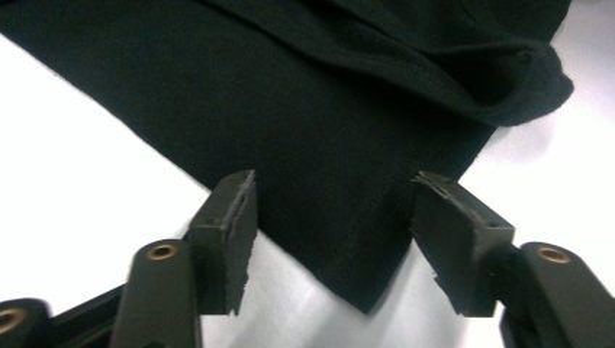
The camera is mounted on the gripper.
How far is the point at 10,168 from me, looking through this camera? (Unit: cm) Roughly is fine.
11 centimetres

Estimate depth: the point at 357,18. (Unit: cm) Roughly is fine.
13 centimetres

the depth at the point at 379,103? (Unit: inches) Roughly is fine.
5 inches

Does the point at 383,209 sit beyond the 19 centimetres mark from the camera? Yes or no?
no

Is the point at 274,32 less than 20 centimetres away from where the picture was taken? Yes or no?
yes

